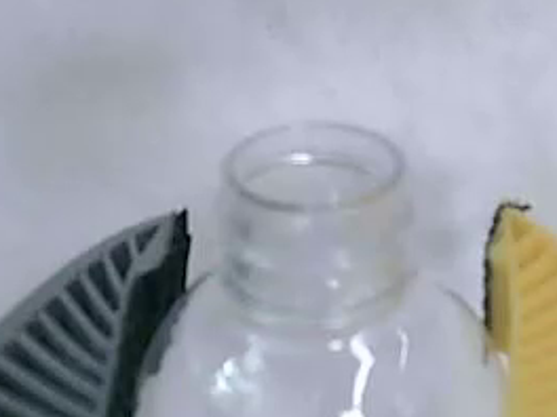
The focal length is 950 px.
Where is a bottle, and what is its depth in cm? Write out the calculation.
Pixel: (321, 394)
Endpoints: (150, 354), (502, 373)
Apparent size = √((502 − 150)² + (373 − 354)²) = 353 px
True size ≈ 3.8 cm
Distance = focal length × true size ÷ apparent size = 950 × 3.8 ÷ 353 = 10.2 cm
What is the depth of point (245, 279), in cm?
10.5
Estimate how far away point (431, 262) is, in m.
0.136
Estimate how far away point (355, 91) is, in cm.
13.1
